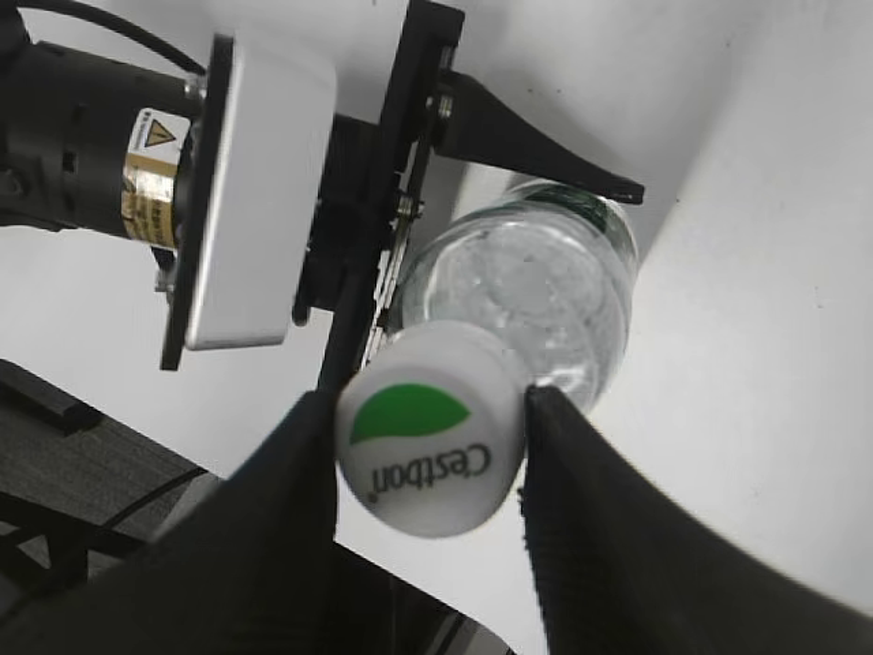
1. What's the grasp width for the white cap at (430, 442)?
I'd estimate 3.1 centimetres.
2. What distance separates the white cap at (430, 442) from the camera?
The camera is 10.6 centimetres from the white cap at (430, 442).
